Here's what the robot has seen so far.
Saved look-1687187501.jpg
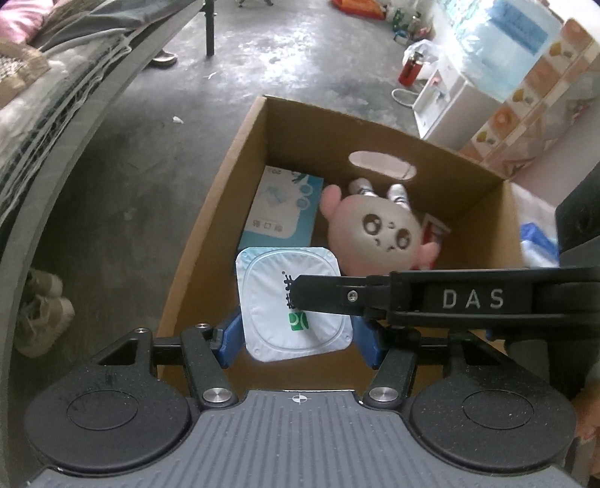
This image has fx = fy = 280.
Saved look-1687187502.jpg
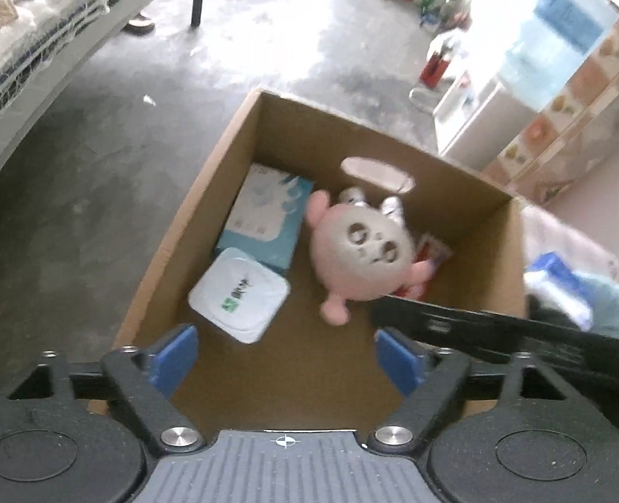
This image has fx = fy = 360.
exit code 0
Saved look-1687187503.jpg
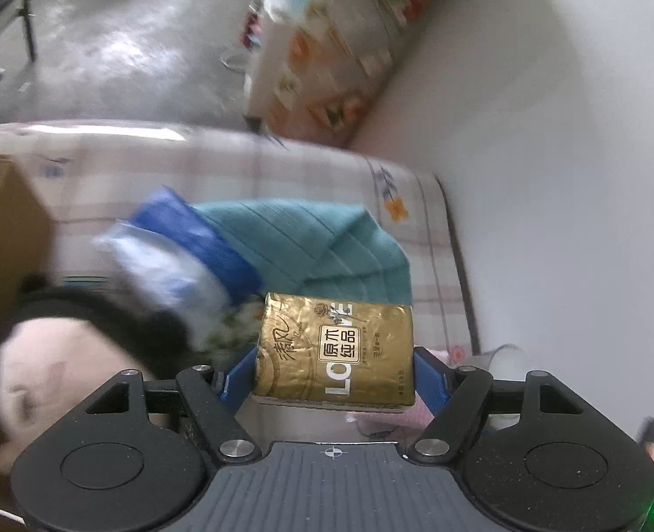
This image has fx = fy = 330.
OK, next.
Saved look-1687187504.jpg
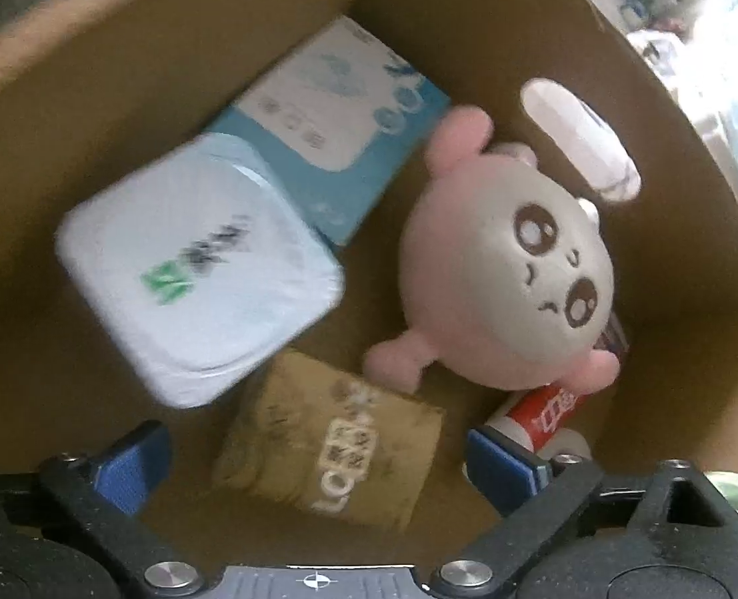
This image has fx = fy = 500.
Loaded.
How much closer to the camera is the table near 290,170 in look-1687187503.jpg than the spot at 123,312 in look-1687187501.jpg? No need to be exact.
239 mm
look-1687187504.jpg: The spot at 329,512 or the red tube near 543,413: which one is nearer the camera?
the spot at 329,512
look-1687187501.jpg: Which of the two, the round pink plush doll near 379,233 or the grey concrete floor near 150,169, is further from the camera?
the grey concrete floor
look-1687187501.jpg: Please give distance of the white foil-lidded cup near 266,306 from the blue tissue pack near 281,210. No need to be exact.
175 mm
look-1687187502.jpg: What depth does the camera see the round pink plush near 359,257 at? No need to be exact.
296 mm
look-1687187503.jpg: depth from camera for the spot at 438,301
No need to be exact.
368 mm
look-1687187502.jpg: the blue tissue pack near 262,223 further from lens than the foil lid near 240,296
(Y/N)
Y
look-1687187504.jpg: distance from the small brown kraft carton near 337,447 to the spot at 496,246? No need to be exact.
85 mm
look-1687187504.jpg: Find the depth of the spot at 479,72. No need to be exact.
218 mm
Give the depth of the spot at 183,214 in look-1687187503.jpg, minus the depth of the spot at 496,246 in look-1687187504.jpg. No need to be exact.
82 mm
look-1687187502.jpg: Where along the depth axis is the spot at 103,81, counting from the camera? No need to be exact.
880 mm
